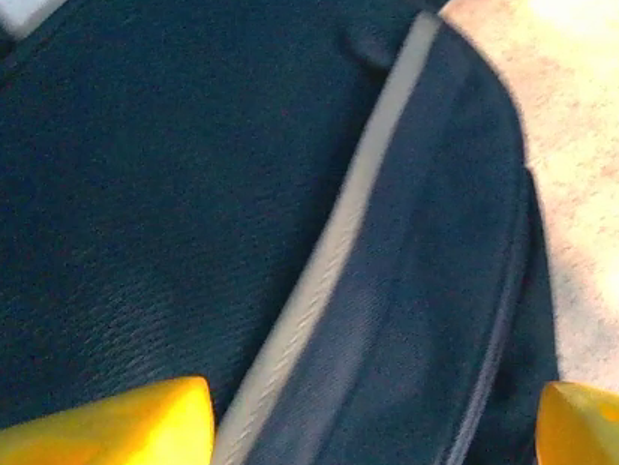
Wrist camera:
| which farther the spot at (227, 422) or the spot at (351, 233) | the spot at (351, 233) |
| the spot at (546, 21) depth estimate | 39.7 cm |
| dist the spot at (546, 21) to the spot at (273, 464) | 36.4 cm |
